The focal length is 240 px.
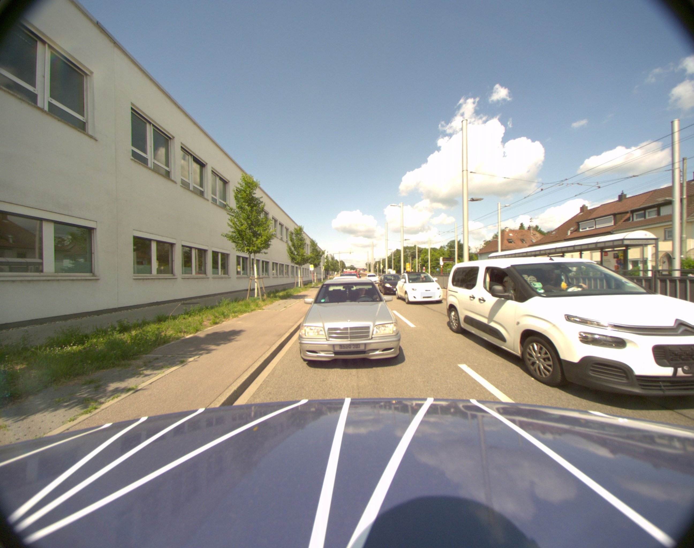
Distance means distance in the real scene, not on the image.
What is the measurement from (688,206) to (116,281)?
44.2 m

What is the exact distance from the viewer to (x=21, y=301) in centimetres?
631

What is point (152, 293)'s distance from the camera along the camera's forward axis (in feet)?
34.4

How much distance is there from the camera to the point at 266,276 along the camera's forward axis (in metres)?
25.3

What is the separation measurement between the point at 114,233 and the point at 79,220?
3.84 ft

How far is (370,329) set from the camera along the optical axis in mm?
3870

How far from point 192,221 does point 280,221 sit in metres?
17.7

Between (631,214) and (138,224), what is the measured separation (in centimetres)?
4506

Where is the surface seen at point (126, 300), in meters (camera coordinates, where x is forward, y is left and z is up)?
(9.28, 8.45, -0.90)

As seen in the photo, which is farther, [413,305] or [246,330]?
[413,305]

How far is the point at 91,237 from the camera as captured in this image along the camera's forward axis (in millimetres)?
8063

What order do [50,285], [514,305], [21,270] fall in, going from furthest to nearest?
[50,285], [21,270], [514,305]

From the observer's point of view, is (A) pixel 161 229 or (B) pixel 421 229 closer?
(A) pixel 161 229

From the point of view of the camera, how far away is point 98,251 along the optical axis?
27.0ft

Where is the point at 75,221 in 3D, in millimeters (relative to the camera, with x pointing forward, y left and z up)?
(7551, 8445, 1708)

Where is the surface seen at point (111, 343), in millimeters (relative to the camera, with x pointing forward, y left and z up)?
(5417, 5261, -1473)

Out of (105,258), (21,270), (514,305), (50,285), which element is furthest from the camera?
(105,258)

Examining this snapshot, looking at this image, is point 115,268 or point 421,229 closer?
point 115,268

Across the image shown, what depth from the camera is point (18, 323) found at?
245 inches

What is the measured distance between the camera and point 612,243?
1362 cm

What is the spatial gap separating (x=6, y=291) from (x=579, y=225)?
5016cm

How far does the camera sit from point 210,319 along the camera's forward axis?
7686mm

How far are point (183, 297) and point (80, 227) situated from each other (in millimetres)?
5426
